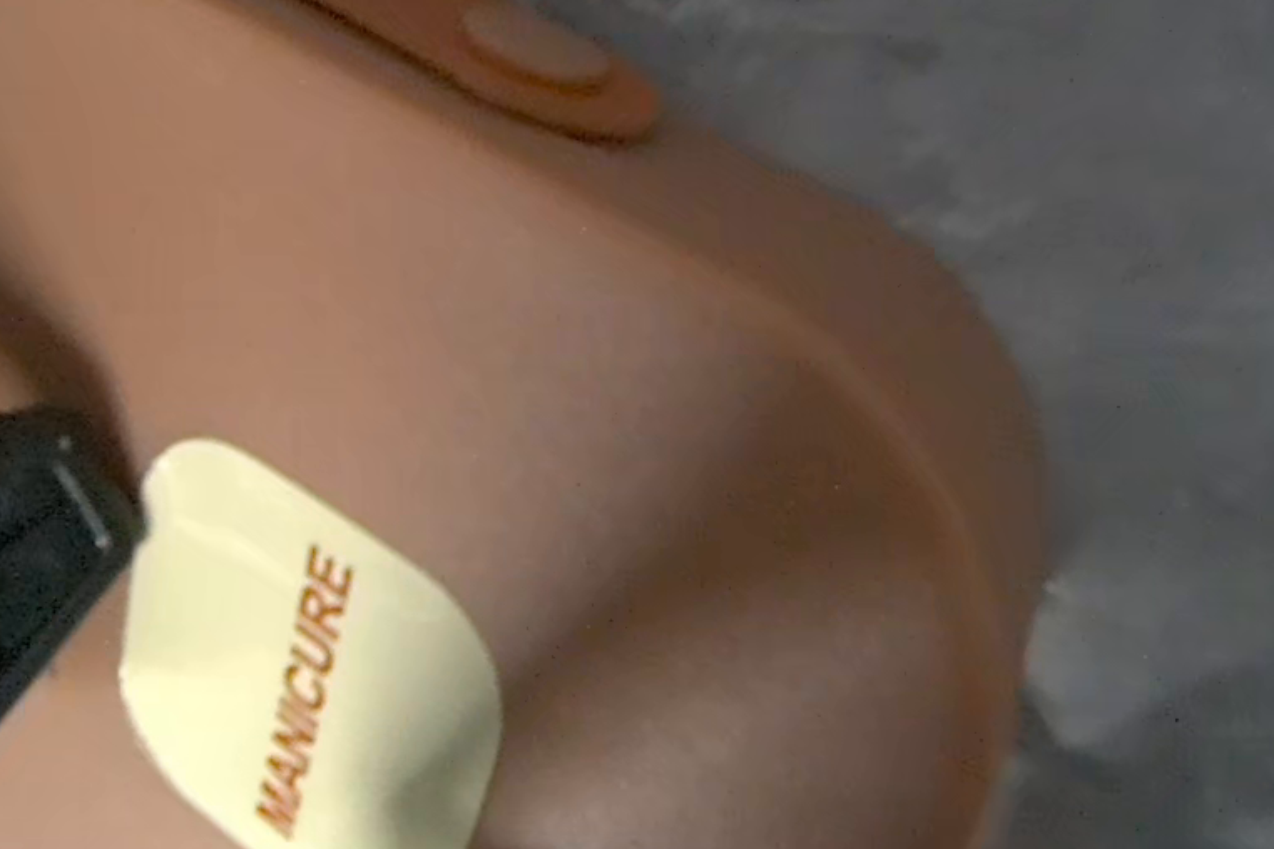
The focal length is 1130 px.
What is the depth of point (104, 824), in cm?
11.7
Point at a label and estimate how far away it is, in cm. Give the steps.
Position in the image: (310, 686)
Endpoints: (135, 559), (477, 819)
Apparent span = √((477 - 135)² + (819 - 559)²) = 430 px
Physical span ≈ 3.8 cm
Distance from the camera = focal length × physical span / apparent span = 1130 × 3.8 / 430 = 10.0 cm
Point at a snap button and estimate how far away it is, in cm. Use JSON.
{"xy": [527, 54], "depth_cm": 8.6}
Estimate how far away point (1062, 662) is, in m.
0.095
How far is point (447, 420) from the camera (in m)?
0.082
